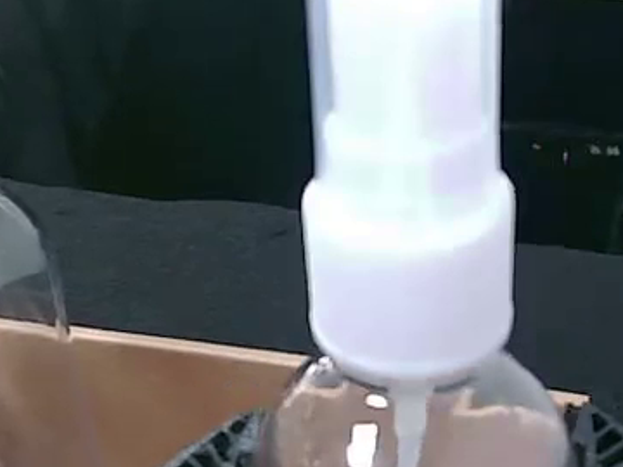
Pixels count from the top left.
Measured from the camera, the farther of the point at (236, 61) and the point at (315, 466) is the point at (236, 61).
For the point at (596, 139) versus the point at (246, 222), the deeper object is the point at (596, 139).
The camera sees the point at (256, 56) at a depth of 25.3 inches.
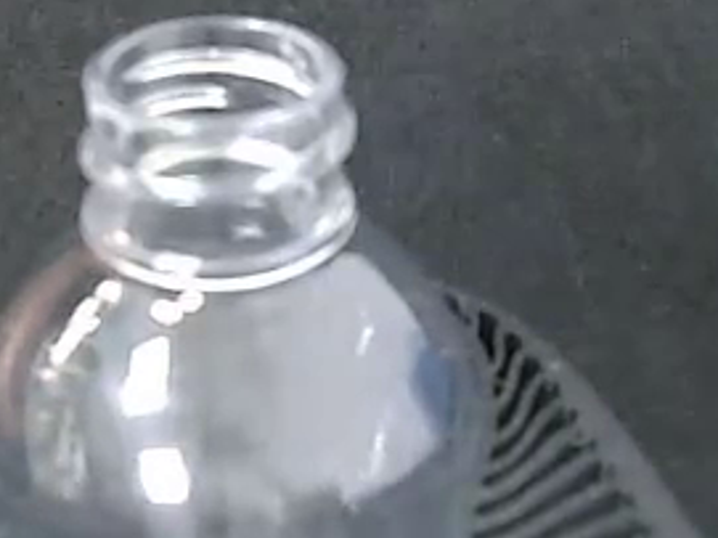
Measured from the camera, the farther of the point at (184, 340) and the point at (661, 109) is the point at (661, 109).
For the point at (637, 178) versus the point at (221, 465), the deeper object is the point at (637, 178).
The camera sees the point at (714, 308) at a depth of 8.2 inches.
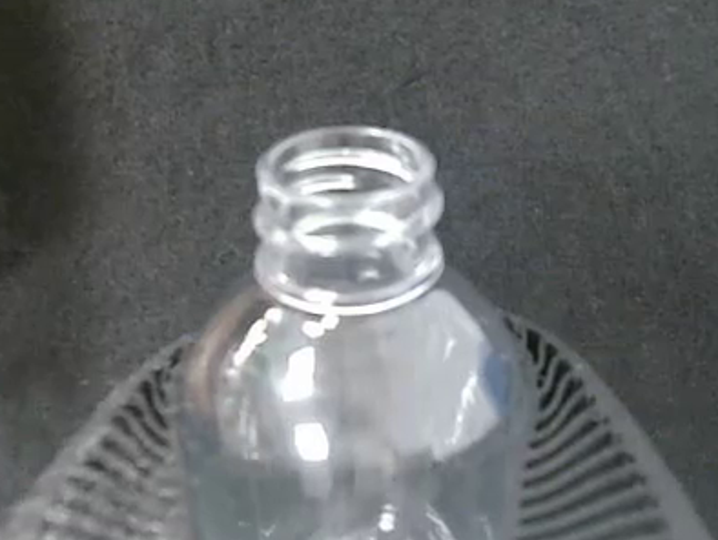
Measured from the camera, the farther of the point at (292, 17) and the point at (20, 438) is the point at (292, 17).
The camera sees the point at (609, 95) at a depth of 8.6 inches.
